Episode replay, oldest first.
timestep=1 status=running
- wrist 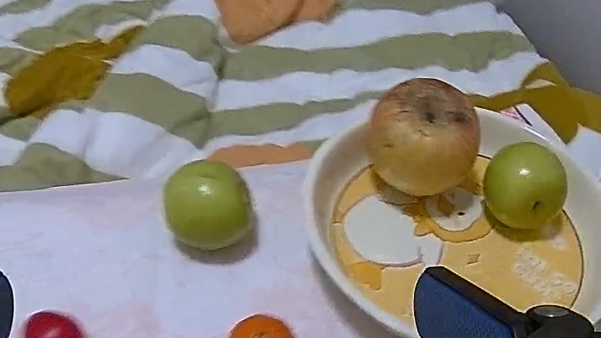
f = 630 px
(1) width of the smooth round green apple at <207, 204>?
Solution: 5.0 cm
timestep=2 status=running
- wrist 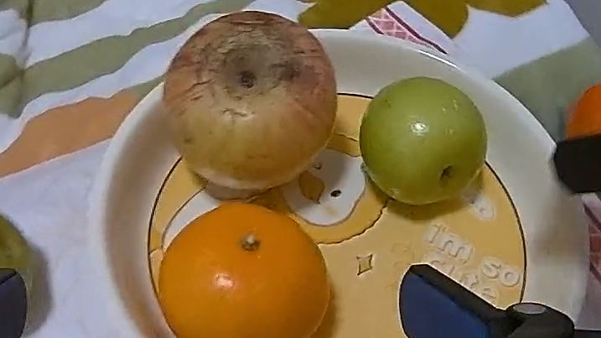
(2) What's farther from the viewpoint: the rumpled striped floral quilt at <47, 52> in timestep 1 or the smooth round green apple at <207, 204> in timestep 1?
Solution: the rumpled striped floral quilt
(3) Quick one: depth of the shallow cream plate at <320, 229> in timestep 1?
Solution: 34.3 cm
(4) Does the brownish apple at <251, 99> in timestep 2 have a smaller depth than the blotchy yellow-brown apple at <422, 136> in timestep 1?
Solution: yes
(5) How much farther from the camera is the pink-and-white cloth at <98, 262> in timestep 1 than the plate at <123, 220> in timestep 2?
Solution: 11.0 cm
